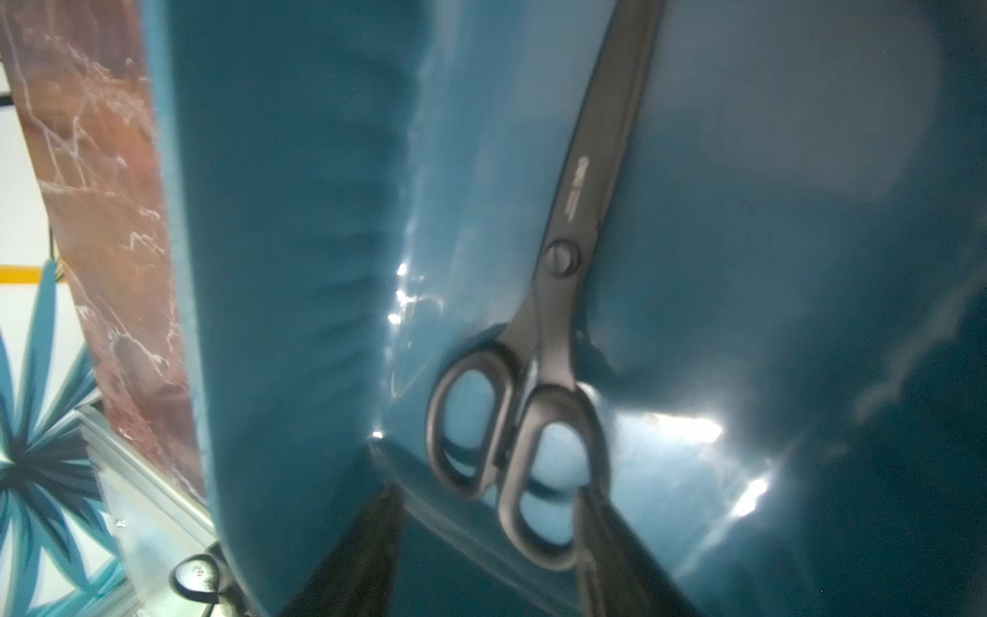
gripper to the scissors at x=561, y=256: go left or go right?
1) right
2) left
1
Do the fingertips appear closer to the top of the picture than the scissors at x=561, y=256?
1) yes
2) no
2
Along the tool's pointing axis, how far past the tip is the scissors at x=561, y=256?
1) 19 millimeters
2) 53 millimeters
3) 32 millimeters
3
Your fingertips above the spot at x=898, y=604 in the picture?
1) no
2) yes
2
